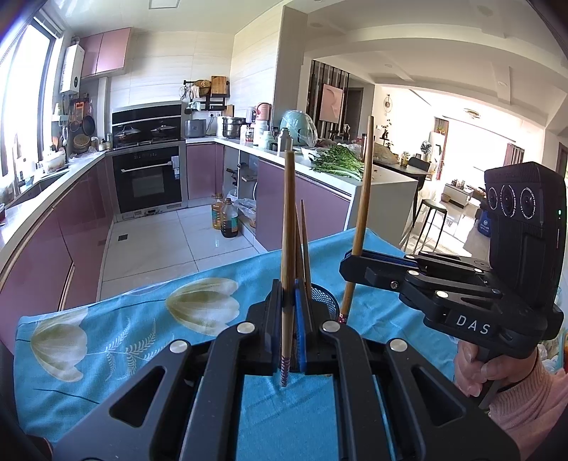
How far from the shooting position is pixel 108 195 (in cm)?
163.5

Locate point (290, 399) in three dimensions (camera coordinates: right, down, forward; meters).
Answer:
(0.006, 0.208, 0.207)

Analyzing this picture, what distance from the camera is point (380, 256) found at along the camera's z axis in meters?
0.136

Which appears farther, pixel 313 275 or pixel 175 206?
pixel 175 206

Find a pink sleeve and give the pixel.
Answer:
(535,400)

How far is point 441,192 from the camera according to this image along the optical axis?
12.967ft

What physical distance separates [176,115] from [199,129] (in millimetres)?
396

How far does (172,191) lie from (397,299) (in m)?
2.316

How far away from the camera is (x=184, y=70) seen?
1939mm

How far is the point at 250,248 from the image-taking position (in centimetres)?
175.7

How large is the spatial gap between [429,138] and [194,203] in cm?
596.9

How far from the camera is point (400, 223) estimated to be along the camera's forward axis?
3.618 feet

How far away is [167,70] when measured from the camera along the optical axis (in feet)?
5.944

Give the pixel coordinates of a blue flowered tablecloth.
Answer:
(107, 319)

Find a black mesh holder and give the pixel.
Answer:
(325,296)

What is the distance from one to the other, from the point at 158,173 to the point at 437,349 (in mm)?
2412

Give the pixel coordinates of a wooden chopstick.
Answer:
[287, 213]

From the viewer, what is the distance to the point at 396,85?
3.377m

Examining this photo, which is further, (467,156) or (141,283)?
(467,156)

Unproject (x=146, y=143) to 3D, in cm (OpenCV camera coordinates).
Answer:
(-140.8, -86.8, 176.0)
